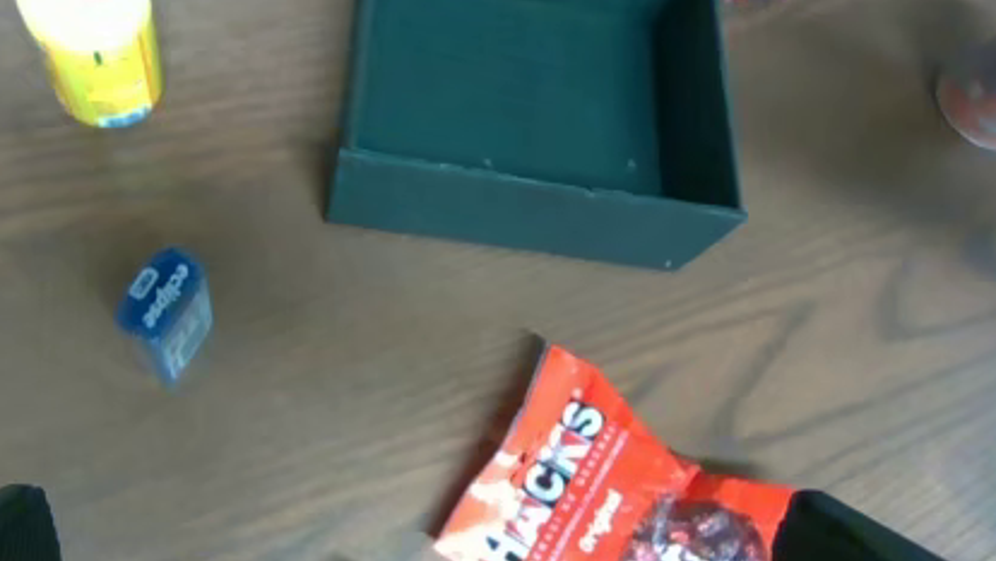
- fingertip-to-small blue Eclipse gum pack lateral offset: Left: 96 mm.
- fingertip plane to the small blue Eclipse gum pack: 198 mm.
